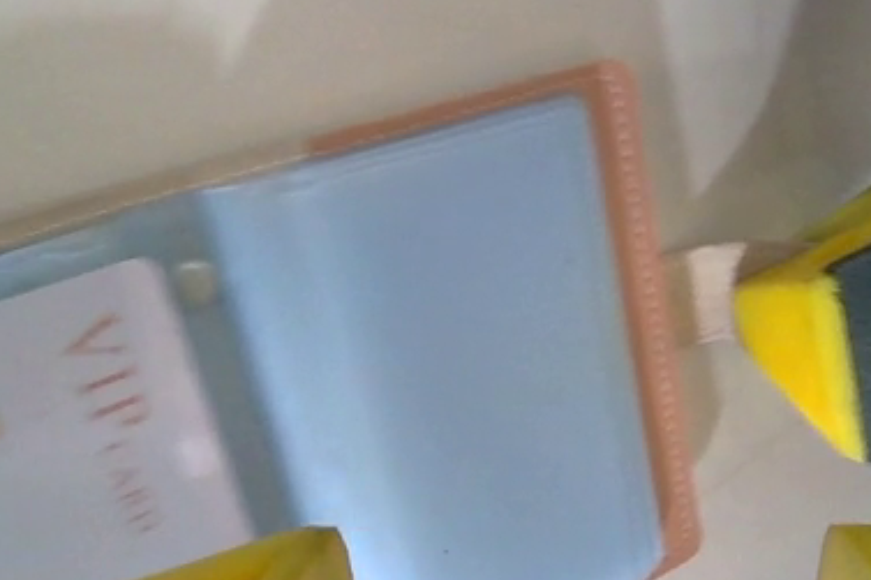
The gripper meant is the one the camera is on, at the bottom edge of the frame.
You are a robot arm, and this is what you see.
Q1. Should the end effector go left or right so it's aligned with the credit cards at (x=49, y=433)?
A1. Left

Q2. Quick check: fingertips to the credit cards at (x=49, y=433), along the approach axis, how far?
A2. About 2.3 cm

